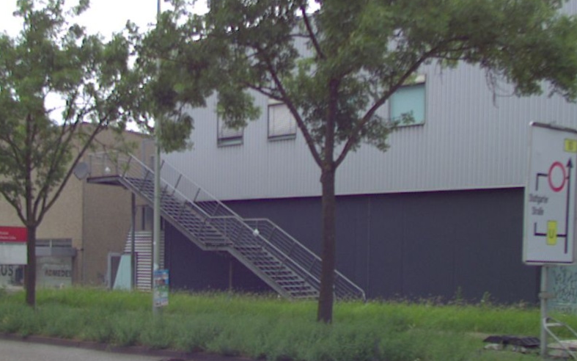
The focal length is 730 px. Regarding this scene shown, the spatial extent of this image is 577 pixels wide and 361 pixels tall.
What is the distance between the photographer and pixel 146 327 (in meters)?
13.9

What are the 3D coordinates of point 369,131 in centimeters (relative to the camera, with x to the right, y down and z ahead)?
(160, -93, 1537)

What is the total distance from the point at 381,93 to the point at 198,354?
5.80 metres

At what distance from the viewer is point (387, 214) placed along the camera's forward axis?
89.4ft

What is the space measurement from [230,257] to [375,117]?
15.5 metres

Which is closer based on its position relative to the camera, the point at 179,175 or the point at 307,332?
the point at 307,332

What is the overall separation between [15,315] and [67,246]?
24.4 metres

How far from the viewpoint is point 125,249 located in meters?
35.5

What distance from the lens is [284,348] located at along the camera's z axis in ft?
38.7

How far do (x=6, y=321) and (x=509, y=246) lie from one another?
16.2 metres

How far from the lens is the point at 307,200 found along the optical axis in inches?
1150

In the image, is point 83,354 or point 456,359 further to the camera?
point 83,354

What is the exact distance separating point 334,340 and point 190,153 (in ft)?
71.6

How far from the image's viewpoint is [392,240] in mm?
27088

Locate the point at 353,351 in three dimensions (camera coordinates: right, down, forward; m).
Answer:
(0.96, 2.51, 11.06)

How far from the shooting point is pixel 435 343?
431 inches

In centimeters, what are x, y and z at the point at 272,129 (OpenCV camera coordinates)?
(-73, -197, 3012)

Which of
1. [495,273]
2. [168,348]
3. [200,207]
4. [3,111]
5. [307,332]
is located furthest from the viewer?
[200,207]

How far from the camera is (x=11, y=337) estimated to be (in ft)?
52.9

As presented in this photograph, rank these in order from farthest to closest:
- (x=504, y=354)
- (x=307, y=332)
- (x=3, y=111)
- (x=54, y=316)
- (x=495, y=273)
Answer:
(x=495, y=273), (x=3, y=111), (x=54, y=316), (x=307, y=332), (x=504, y=354)

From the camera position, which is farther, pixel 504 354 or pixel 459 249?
pixel 459 249

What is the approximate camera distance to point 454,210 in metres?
26.0

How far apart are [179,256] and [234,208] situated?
3.71m
